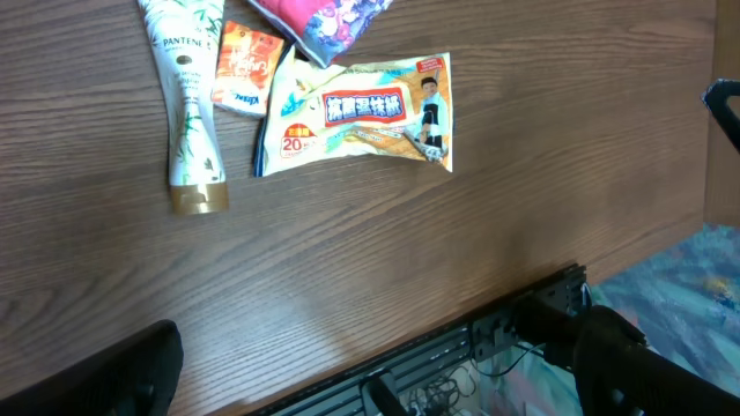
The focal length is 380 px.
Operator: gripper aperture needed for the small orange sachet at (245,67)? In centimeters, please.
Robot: ~4.9 cm
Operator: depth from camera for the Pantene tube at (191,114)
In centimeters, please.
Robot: ~30.8 cm
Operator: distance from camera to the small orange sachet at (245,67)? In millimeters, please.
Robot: ~344 mm
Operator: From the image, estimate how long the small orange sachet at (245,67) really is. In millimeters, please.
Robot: ~77 mm
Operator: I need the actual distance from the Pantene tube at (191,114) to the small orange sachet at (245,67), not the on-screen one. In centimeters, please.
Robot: ~7.2 cm
